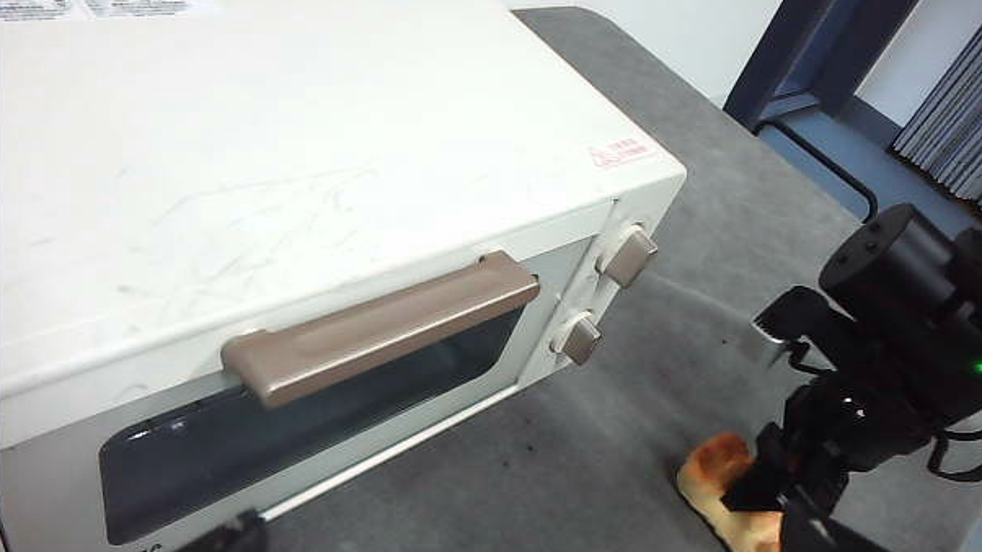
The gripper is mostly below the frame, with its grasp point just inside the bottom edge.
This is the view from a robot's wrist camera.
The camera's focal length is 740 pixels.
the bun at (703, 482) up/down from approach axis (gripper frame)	19.9 cm down.
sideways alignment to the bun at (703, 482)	12.3 cm to the right.
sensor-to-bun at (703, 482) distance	51.9 cm.
